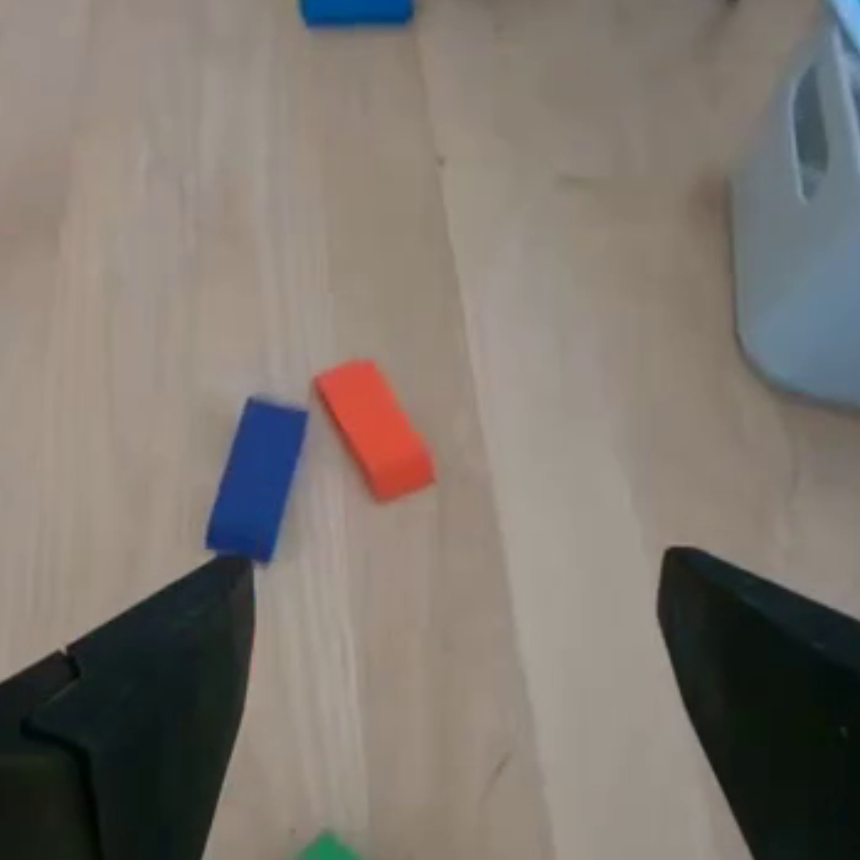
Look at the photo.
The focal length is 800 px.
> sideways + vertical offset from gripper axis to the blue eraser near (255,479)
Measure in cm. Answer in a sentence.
The in-plane displacement from the gripper axis to the blue eraser near (255,479) amounts to 4.8 cm to the left and 3.7 cm down.
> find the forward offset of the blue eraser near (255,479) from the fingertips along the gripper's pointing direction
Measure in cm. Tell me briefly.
12.3 cm or so.
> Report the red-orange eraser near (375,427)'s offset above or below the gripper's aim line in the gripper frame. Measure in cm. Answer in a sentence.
The TCP, moving up or down in the tool frame to center on the red-orange eraser near (375,427), needs to go 2.7 cm down.
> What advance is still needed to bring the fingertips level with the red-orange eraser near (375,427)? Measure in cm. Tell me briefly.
Roughly 14.0 cm ahead of the tips.
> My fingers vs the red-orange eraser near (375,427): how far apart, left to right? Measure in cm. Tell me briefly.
1.2 cm to the left, more or less.
